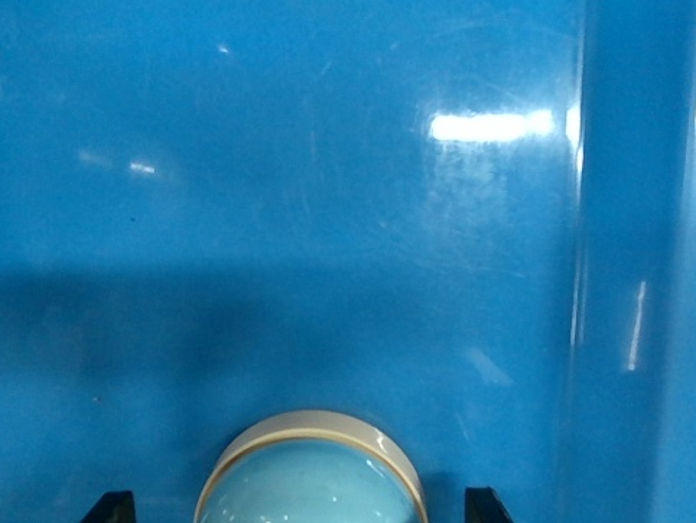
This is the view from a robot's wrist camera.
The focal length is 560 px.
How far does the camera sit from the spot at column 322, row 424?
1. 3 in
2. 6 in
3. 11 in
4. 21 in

2.

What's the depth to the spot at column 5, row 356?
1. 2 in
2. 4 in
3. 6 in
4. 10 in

3.

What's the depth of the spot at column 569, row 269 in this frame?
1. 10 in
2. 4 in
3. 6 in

3.

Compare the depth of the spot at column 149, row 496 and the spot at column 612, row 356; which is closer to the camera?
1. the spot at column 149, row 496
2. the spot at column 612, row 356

2.

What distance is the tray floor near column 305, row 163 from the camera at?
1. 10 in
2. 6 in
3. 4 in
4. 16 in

2.

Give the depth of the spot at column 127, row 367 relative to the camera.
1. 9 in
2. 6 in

2.

